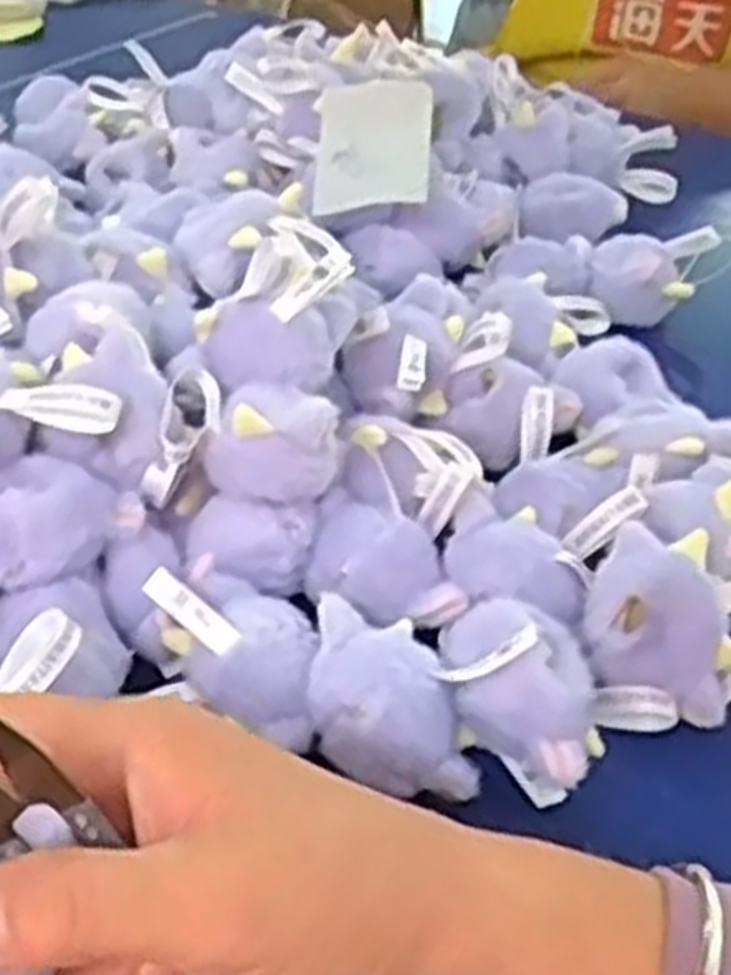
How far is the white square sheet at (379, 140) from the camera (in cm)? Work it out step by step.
Edges: (372, 80), (372, 206)
Real size ≈ 6.7 cm
Apparent size = 206 - 80 = 126 px
Focal length ≈ 1270 px
Depth = focal length · real size / apparent size = 1270 · 6.7 / 126 = 67.5 cm
